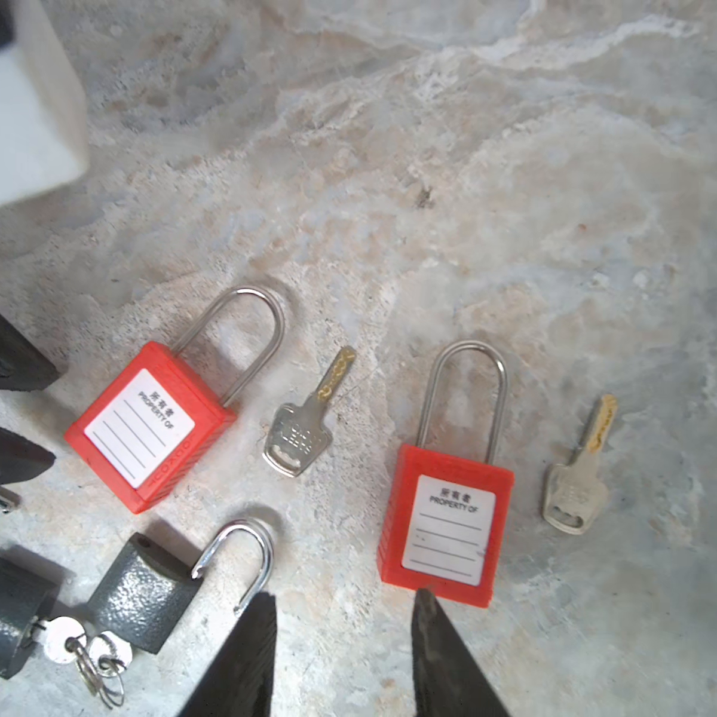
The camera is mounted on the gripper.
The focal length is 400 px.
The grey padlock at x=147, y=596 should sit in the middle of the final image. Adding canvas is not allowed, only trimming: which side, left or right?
Right
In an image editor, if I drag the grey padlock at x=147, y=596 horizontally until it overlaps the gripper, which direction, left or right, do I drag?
Right
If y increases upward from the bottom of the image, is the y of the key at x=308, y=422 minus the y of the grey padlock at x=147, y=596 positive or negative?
Positive
